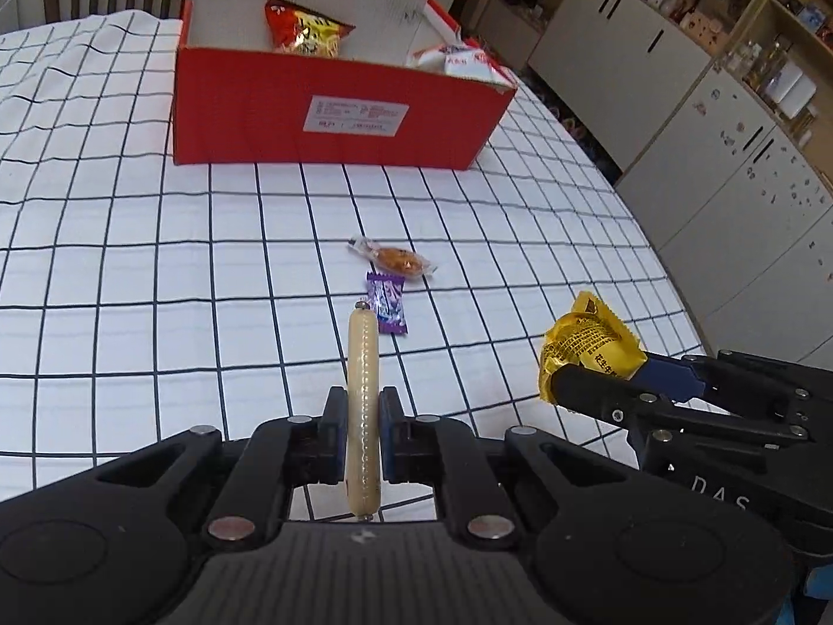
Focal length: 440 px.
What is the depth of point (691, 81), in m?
1.392
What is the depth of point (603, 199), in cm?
49.1
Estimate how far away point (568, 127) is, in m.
2.170
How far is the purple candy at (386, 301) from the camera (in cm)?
31.5
